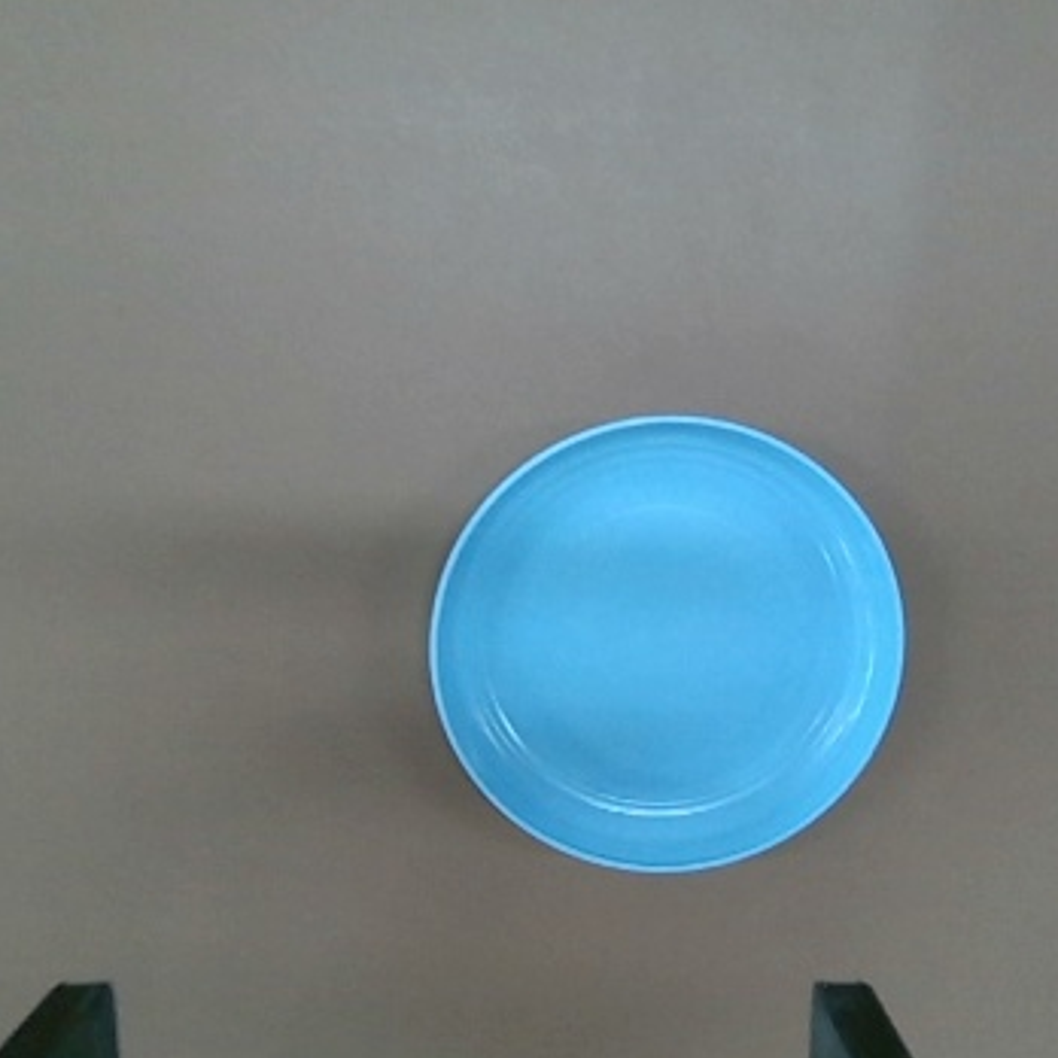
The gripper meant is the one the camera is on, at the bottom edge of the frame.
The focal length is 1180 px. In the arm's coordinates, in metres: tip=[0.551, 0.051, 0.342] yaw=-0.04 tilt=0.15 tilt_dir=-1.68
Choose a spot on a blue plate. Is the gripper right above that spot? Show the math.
Blue plate: pixel (670, 612)
Spot straight below the gripper: (524, 523)
Error right in the picture ≈ 0.062 m
Error up in the picture ≈ -0.042 m
Picture right, in the arm's axes = (cos(yaw), sin(yaw)) = (cos(-0.04), sin(-0.04)) = (0.999, -0.040)
Picture up, in the arm's axes = (-sin(yaw), cos(yaw)) = (0.040, 0.999)
Move = error right × picture right + error up × picture up = 0.062 × (0.999, -0.040) + (-0.042) × (0.040, 0.999) = (0.060, -0.044) m
Goal = tip + move = (0.551, 0.051) + (0.060, -0.044) = (0.611, 0.007) m
Length of the move = √(0.060² + (-0.044)²) = 0.074 m
Lined up (within 0.02 m)? 0.074 ≥ 0.02, so no
